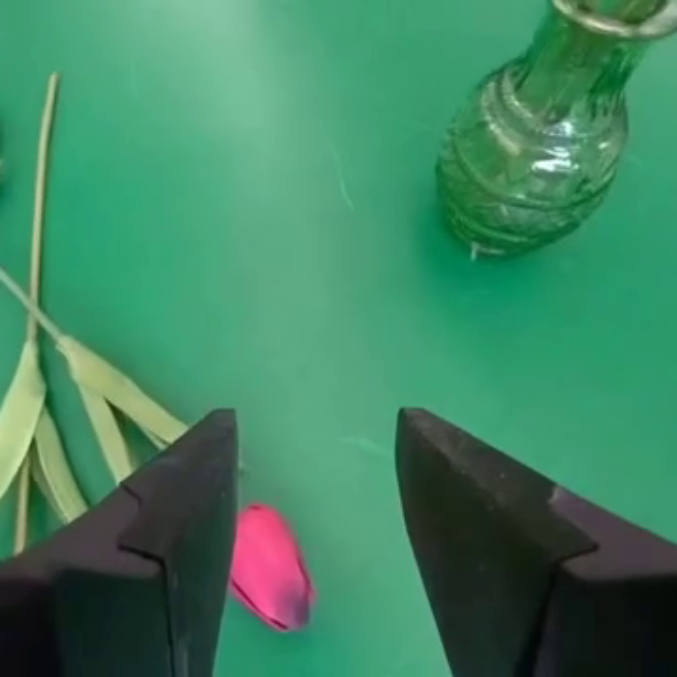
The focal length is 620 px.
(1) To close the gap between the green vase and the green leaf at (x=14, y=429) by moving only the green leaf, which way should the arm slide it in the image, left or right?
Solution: Right
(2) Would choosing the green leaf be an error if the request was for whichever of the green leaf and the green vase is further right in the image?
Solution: Yes
